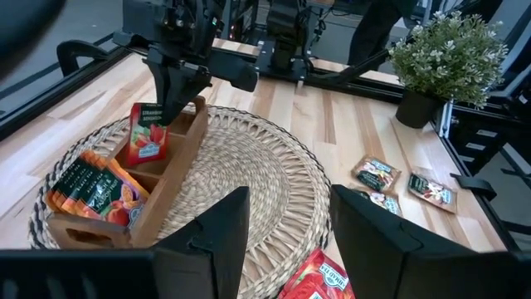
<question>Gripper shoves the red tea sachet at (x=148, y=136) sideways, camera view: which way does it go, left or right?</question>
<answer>left</answer>
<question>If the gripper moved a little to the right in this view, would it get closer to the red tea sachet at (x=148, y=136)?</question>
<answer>no</answer>
